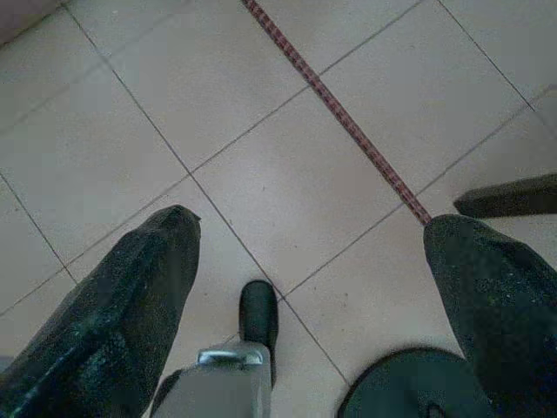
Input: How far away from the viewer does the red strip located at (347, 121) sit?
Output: 69.1 cm
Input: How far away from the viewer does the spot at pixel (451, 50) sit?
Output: 71.6 cm
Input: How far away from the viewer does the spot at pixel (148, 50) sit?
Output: 70.4 cm
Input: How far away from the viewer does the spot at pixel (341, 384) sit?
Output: 63.9 cm
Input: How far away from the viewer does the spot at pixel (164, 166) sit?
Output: 68.4 cm
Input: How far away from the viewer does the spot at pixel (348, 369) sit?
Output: 63.9 cm
